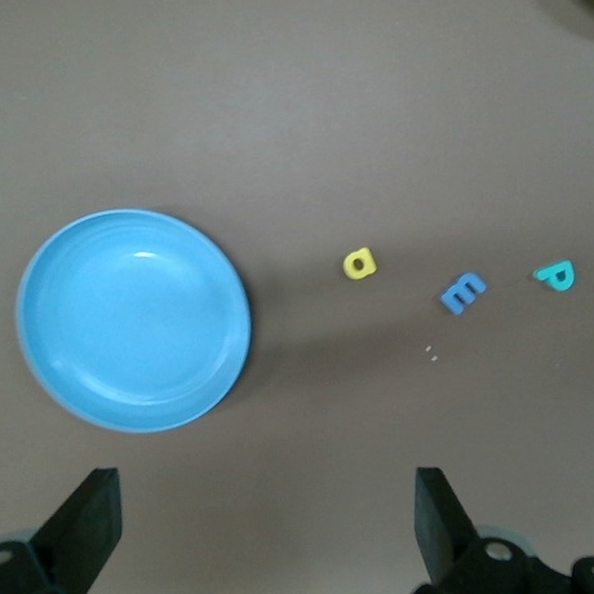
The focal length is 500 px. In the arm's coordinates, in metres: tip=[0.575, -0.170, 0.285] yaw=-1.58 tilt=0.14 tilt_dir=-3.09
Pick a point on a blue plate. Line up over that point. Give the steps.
Blue plate: pixel (134, 317)
Spot straight below the gripper: (286, 285)
Offset right in the image ≈ -0.136 m
Offset up in the image ≈ -0.025 m
Image right, in the arm's axes = (cos(yaw), sin(yaw)) = (cos(-1.58), sin(-1.58)) = (-0.009, -1.000)
Image up, in the arm's axes = (-sin(yaw), cos(yaw)) = (1.000, -0.009)
Move = offset right × image right + offset up × image up = -0.136 × (-0.009, -1.000) + (-0.025) × (1.000, -0.009) = (-0.024, 0.136) m
Goal = tip + move = (0.575, -0.170) + (-0.024, 0.136) = (0.551, -0.034) m
Distance to move = √((-0.024)² + 0.136²) = 0.138 m
Lined up to begin with (within 0.02 m)? 0.138 ≥ 0.02, so no
